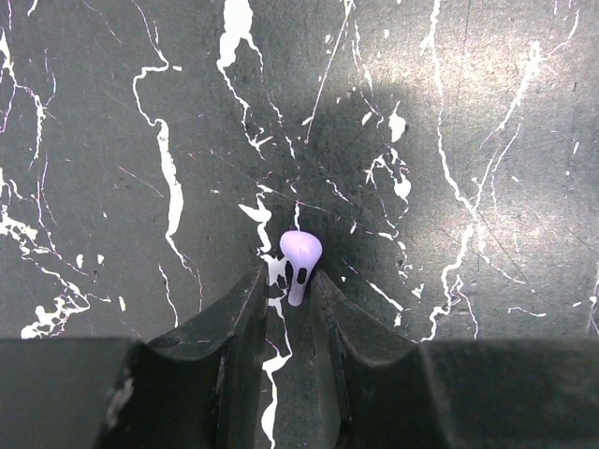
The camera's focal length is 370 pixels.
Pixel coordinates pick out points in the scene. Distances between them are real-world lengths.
Based on this photo, what's the distance between pixel [182, 162] and pixel [147, 235]? That's roughly 1.5 inches.
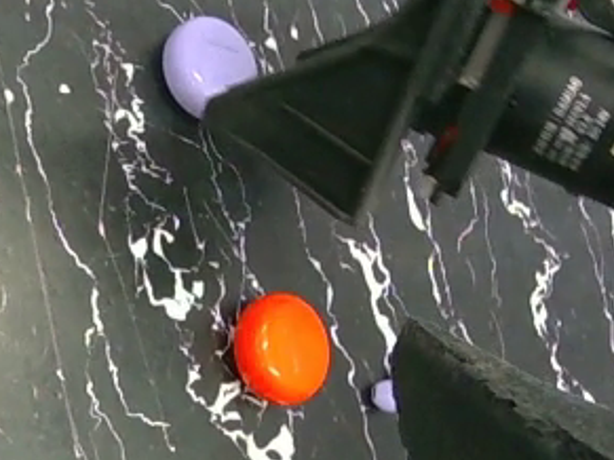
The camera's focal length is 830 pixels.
Based on this photo, what's the distance between pixel [285, 416] and pixel [393, 104]? That's roughly 6.5 inches.
